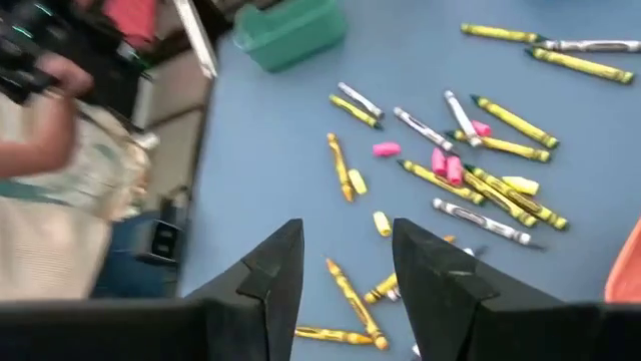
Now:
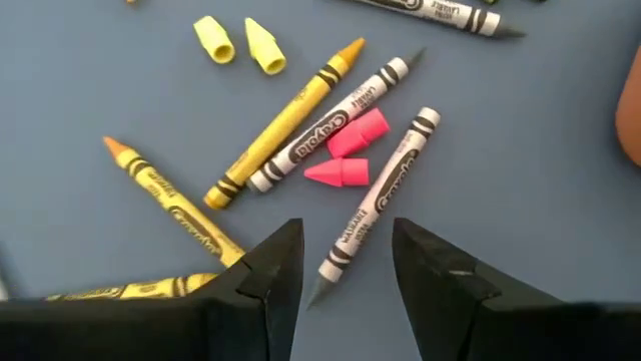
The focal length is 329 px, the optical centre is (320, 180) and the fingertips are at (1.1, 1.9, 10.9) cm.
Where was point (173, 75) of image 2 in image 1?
[361, 237]
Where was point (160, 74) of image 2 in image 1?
[355, 235]
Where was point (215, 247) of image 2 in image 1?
[365, 321]
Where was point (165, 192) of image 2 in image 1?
[348, 290]
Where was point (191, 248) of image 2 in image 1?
[355, 320]
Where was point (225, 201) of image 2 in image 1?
[374, 300]
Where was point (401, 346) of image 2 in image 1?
out of view
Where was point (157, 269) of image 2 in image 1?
[337, 325]
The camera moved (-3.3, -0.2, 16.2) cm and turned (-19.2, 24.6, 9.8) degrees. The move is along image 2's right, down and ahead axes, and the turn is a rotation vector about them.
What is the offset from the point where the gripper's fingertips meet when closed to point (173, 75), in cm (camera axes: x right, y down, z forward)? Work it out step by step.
Match in image 1: (361, 237)
Lens distortion: small
Corrected for the turn = (361, 237) rotated by (19.2, -24.6, -9.8) degrees = (215, 129)
Shift in y = 129 − 75 = 54 px
Pixels from centre = 129 − 180 = -51 px
Depth = (focal length × move down − pixels from centre × move ahead) ÷ shift = (329 × (-0.2) − (-51) × 16.2) ÷ 54 = (-65.8 − (-826.2)) ÷ 54 = 760.4 ÷ 54 = 14.1 cm
Right of the camera = (x − centre x) × depth ÷ focal length = (173 − 320) × 14.1 ÷ 329 = -6.3 cm
Down from the camera = (y − centre y) × depth ÷ focal length = (75 − 180) × 14.1 ÷ 329 = -4.5 cm
Offset = (right, down, depth) − fingertips = (-6.3, -4.5, 14.1) − (1.1, 1.9, 10.9) = (-7.4, -6.4, 3.2) cm
Between the fingers? no
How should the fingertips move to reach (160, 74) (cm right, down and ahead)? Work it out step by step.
Match in image 1: (355, 235)
Lens distortion: small
Corrected for the turn = (355, 235) rotated by (19.2, -24.6, -9.8) degrees = (209, 128)
Shift in y = 128 − 74 = 54 px
Pixels from centre = 128 − 180 = -52 px
Depth = (focal length × move down − pixels from centre × move ahead) ÷ shift = (329 × (-0.2) − (-52) × 16.2) ÷ 54 = (-65.8 − (-842.4)) ÷ 54 = 776.6 ÷ 54 = 14.4 cm
Right of the camera = (x − centre x) × depth ÷ focal length = (160 − 320) × 14.4 ÷ 329 = -7.0 cm
Down from the camera = (y − centre y) × depth ÷ focal length = (74 − 180) × 14.4 ÷ 329 = -4.6 cm
Offset = (right, down, depth) − fingertips = (-7.0, -4.6, 14.4) − (1.1, 1.9, 10.9) = (-8.1, -6.5, 3.5) cm
Between the fingers? no
